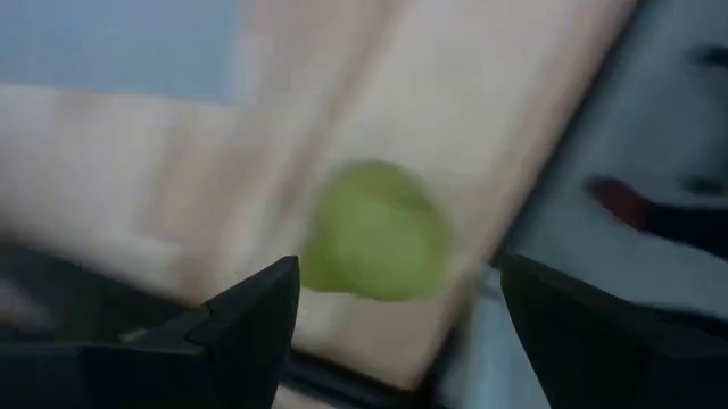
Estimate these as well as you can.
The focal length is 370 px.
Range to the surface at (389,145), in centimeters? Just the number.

24.0

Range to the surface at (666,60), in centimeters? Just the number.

24.7

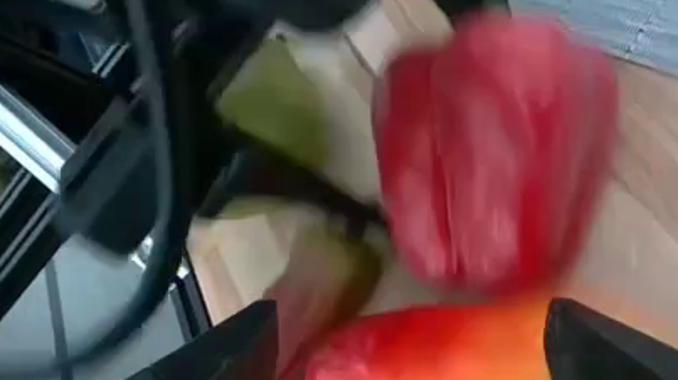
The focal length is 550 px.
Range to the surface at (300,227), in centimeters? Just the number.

25.4

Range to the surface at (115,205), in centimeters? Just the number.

13.7

